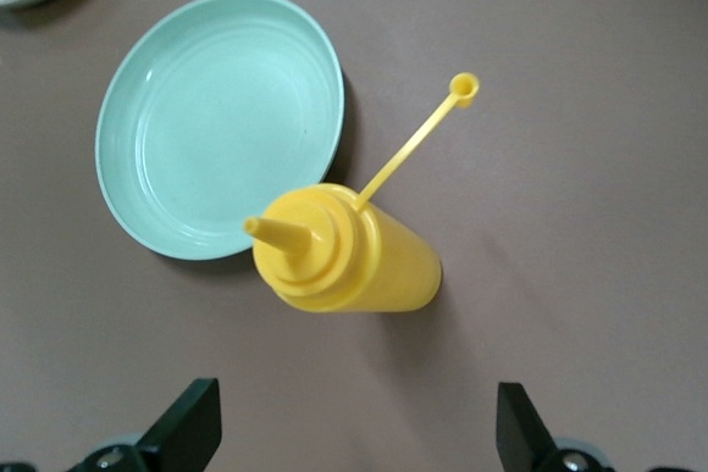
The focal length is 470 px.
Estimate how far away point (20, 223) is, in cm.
39.4
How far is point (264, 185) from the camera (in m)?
0.33
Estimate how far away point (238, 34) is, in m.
0.36
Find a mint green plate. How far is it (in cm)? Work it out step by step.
Position in the image: (223, 107)
Opposite edges: (116, 217), (319, 25)
Span in pixels = √((319 - 116)² + (217 - 25)²) = 279 px
Actual span ≈ 19.9 cm
Depth = focal length × actual span / span in pixels = 470 × 19.9 / 279 = 33.5 cm
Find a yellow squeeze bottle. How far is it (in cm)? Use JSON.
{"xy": [330, 251], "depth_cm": 15.3}
